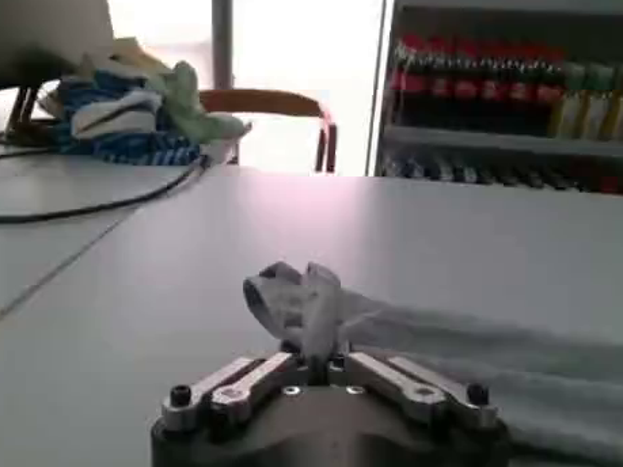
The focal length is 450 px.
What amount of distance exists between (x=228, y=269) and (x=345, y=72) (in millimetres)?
1620

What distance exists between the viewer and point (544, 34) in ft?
4.891

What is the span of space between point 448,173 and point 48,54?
1.080 m

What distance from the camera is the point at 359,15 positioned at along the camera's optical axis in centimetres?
174.3

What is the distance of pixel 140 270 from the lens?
35.4cm

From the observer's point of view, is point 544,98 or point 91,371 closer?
point 91,371

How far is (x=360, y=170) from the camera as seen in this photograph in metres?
1.950

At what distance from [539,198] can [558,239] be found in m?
0.136

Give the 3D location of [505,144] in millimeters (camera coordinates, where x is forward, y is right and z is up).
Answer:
(1286, 542, 249)

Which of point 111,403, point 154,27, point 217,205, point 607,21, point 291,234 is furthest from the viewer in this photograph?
point 154,27

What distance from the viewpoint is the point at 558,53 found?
125.9 cm

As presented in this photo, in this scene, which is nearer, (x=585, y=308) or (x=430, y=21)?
(x=585, y=308)

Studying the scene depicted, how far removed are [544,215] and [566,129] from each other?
3.004 ft

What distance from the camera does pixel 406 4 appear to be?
4.046 ft

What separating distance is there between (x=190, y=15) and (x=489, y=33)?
1.146 m

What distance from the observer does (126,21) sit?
72.13 inches

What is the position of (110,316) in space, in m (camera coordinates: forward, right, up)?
(0.296, -0.137, -0.057)

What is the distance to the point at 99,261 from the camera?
366 mm

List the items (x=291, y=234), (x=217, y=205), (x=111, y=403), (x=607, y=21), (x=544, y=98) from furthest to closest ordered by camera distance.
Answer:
(x=607, y=21) > (x=544, y=98) > (x=217, y=205) > (x=291, y=234) > (x=111, y=403)

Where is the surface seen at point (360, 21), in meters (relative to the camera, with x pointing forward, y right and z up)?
(1.749, 0.186, 0.823)

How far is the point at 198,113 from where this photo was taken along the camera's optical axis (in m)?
0.770

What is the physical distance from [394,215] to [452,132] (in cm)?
88.5

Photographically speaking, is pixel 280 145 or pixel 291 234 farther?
pixel 280 145
